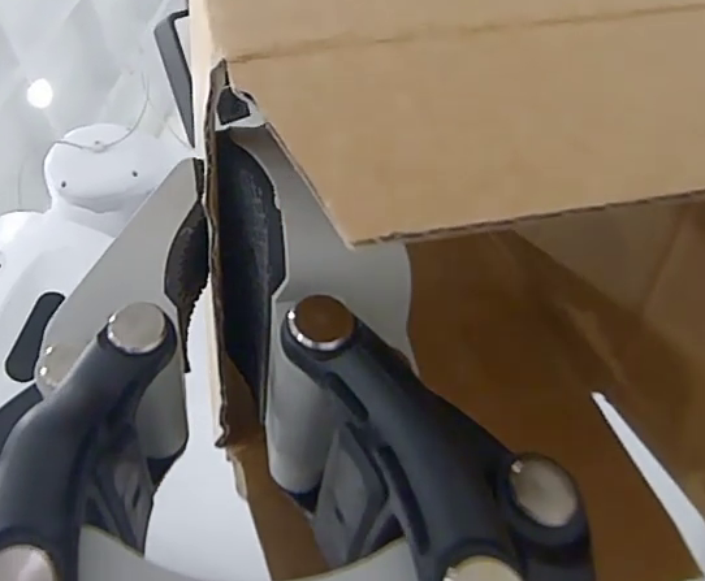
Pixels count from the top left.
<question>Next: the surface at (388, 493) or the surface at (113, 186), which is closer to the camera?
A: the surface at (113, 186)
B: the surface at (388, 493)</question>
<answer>B</answer>
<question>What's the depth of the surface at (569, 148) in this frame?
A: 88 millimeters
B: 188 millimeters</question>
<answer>A</answer>
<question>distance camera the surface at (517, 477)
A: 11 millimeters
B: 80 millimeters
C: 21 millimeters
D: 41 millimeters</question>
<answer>B</answer>
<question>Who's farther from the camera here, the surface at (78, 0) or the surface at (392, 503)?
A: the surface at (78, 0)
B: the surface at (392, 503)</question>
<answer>A</answer>
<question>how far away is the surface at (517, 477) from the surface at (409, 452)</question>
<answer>14 millimeters</answer>
